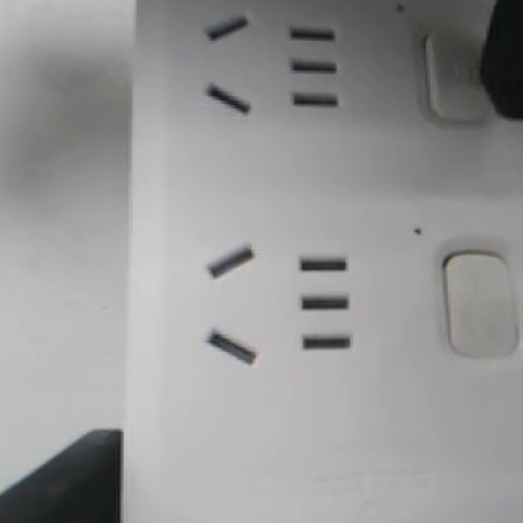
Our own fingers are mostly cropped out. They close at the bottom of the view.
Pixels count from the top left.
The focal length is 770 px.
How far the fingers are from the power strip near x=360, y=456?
1.2 cm.
